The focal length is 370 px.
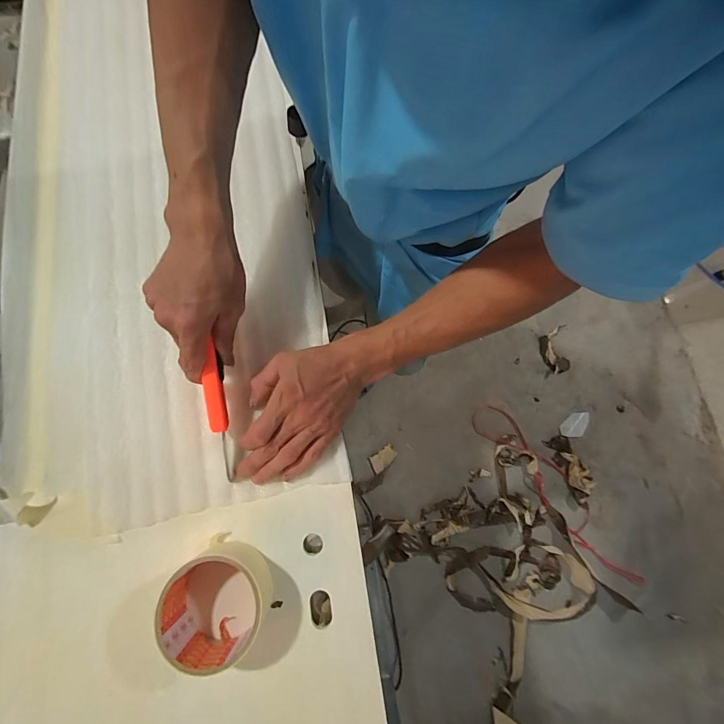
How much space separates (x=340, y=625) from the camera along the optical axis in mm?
344

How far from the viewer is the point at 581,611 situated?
112.8 centimetres

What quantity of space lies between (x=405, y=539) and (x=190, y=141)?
1101mm

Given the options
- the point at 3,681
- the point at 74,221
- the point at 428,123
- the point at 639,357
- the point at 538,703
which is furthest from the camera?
the point at 639,357

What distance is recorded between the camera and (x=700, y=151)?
0.176m

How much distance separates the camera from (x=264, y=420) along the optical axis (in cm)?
34.1

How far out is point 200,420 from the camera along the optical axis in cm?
38.3

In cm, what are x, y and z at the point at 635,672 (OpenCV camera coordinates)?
(84.9, 96.1, 115.0)

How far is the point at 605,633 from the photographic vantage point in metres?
1.179

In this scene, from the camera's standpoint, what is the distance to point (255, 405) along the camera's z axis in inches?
14.87

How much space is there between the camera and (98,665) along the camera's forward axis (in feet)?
1.074

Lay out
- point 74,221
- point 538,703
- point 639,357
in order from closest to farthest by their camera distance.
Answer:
point 74,221 → point 538,703 → point 639,357

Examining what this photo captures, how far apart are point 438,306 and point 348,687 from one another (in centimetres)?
35.2

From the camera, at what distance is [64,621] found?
1.103ft

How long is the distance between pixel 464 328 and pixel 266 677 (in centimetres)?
36.3

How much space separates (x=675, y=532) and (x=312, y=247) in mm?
1491

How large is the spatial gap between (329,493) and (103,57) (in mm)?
631

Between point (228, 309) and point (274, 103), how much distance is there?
320 mm

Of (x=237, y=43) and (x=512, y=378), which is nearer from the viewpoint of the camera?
(x=237, y=43)

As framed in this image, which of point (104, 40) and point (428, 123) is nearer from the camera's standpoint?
point (428, 123)

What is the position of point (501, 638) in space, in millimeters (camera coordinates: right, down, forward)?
(422, 835, 1122)

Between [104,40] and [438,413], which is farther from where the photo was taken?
[438,413]

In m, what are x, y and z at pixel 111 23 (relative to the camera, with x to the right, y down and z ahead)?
(-0.345, -0.467, 0.512)
